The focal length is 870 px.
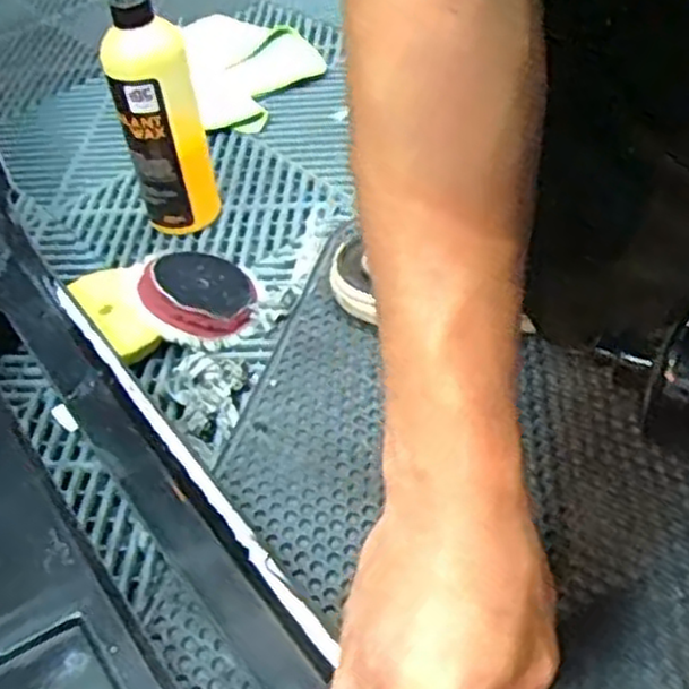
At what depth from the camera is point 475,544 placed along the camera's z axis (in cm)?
33.5

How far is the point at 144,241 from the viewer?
0.72 m

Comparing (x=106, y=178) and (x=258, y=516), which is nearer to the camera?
(x=258, y=516)

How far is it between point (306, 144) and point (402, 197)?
0.48m

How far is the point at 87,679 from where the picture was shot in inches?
17.54

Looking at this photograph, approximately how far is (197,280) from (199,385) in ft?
0.31

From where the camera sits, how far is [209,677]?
17.65 inches

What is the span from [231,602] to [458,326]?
0.751 ft

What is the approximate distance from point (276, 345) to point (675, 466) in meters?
0.28

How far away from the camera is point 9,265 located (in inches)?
26.20

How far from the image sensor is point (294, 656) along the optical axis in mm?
457

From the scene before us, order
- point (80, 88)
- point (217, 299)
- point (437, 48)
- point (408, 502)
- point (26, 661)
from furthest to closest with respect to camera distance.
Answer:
point (80, 88) > point (217, 299) > point (26, 661) > point (408, 502) > point (437, 48)

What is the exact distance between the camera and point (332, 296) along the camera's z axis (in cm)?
64.1

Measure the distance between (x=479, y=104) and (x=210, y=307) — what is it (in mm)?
340

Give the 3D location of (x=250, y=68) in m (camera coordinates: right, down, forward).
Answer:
(-0.098, -0.287, 0.896)

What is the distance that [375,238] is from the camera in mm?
352

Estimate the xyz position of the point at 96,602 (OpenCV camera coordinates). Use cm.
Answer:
(-13.9, 14.4, 47.7)

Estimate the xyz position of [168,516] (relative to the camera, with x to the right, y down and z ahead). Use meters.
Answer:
(-0.105, 0.102, 0.509)

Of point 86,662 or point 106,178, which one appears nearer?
point 86,662

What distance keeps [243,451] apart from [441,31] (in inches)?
12.35

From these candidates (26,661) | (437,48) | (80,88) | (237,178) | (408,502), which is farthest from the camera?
(80,88)

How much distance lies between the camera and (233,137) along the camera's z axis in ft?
2.67

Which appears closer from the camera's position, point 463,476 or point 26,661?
point 463,476
